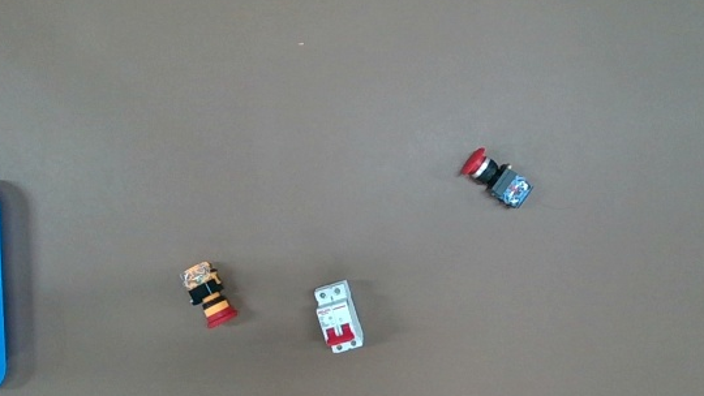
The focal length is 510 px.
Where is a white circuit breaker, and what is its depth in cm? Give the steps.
Location: (338, 311)
Opposite edges: (328, 285), (347, 349)
Span in pixels = sqrt((347 - 328)^2 + (349 - 285)^2) = 67 px
Real span: about 7.6 cm
Depth = focal length * real span / span in pixels = 510 * 7.6 / 67 = 57.9 cm
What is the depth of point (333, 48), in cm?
60.3
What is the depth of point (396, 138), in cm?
61.0
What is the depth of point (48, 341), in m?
0.64
